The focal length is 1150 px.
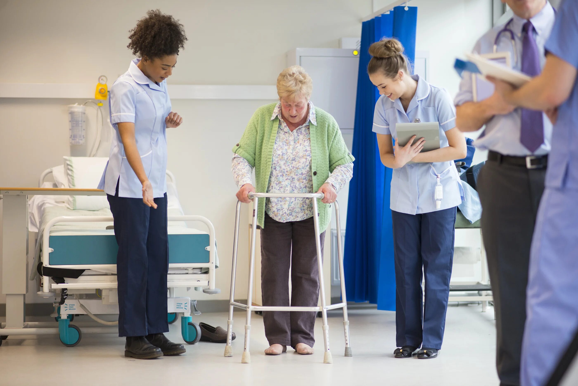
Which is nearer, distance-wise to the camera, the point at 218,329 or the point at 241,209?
the point at 218,329

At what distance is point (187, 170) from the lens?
9.05 meters

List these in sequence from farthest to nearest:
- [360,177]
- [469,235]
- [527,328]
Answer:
[469,235]
[360,177]
[527,328]

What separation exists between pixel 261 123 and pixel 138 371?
1.46 meters

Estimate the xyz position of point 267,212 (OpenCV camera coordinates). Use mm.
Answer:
(-112, 104, 6047)

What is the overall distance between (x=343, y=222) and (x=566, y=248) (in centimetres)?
630

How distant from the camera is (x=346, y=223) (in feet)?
27.5

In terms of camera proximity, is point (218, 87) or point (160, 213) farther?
point (218, 87)

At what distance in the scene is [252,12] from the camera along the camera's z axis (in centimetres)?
913

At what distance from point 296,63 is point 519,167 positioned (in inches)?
225

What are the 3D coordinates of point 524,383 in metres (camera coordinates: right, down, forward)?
(0.56, 0.45, 2.71)

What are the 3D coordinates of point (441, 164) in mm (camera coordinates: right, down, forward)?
(783, -146, 5898)

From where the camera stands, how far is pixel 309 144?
5.98 m

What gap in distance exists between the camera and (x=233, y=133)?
916cm

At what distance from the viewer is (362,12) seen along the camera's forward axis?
9367 millimetres

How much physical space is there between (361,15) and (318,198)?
374 cm

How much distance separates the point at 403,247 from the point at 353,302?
2821mm

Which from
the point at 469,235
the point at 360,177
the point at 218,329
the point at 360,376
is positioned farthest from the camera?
the point at 469,235

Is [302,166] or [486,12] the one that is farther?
[486,12]

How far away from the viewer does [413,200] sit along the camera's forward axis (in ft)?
19.0

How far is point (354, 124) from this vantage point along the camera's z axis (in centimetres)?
844

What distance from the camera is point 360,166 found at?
8281 mm

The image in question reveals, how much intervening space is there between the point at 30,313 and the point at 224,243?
1.60 m
